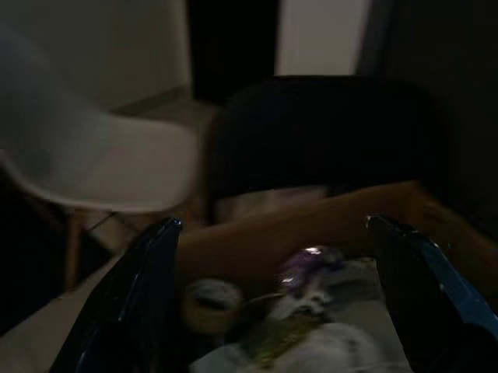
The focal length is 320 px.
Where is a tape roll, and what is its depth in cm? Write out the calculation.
Location: (212, 301)
Edges: (201, 333), (219, 279)
Span in pixels = √((219 - 201)² + (333 - 279)²) = 57 px
Actual span ≈ 7.2 cm
Depth = focal length · actual span / span in pixels = 320 · 7.2 / 57 = 40.4 cm
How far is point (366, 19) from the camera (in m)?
0.472
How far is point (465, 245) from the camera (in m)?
0.429
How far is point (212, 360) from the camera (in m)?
0.349
